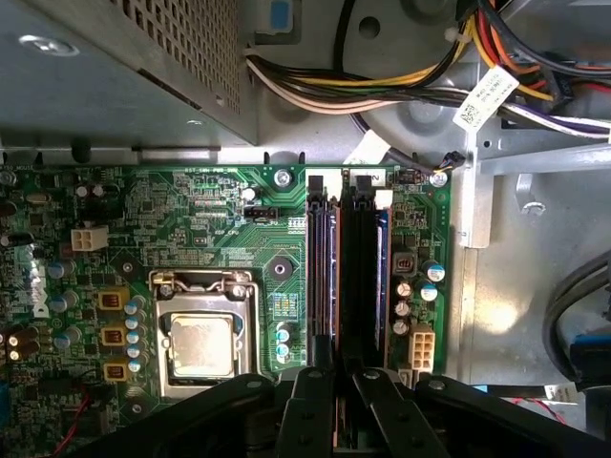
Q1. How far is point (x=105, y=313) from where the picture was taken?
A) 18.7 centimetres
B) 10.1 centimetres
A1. A)

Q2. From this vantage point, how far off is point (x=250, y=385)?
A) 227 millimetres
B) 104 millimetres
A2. B)

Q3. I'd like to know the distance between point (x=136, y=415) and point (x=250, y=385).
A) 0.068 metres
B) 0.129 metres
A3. B)

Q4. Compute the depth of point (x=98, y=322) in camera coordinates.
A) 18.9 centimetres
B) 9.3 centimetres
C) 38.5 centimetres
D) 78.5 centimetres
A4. A)

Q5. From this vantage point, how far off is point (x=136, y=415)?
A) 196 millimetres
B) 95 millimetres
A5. A)

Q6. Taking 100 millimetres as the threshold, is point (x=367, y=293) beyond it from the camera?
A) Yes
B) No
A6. A)

